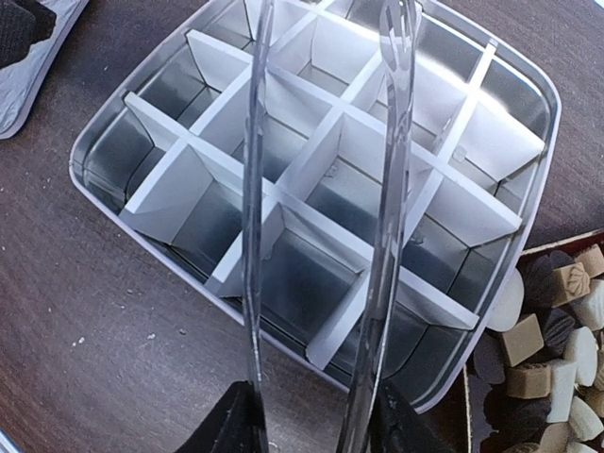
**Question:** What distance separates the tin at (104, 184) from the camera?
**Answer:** Roughly 137mm.

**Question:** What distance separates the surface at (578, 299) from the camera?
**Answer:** Roughly 135mm.

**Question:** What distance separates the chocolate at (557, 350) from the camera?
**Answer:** Roughly 130mm.

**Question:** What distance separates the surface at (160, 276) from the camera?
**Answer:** Roughly 158mm.

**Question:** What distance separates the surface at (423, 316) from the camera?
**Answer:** Roughly 141mm.

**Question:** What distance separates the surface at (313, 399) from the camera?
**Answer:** Roughly 145mm.

